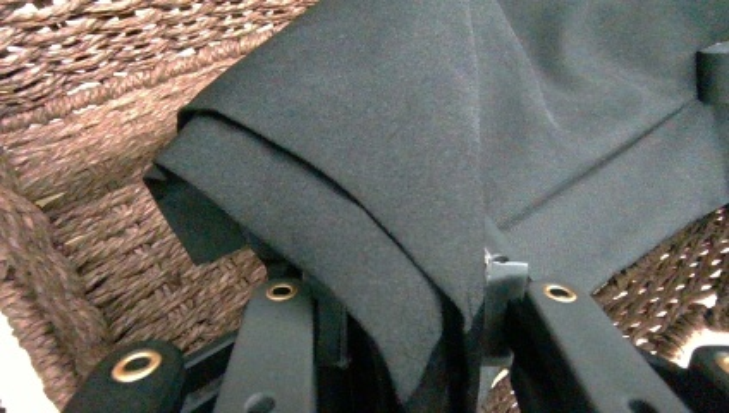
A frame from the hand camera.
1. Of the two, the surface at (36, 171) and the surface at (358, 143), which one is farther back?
the surface at (36, 171)
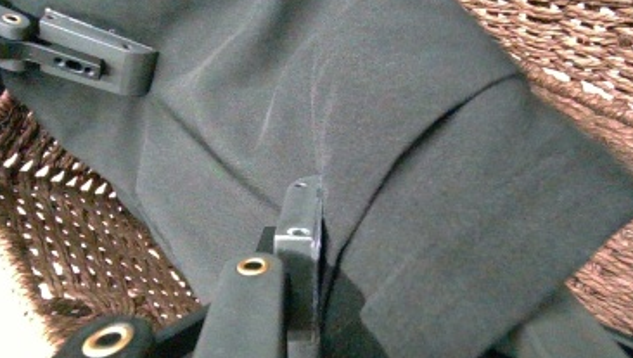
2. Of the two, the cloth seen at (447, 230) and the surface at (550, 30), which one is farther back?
the surface at (550, 30)
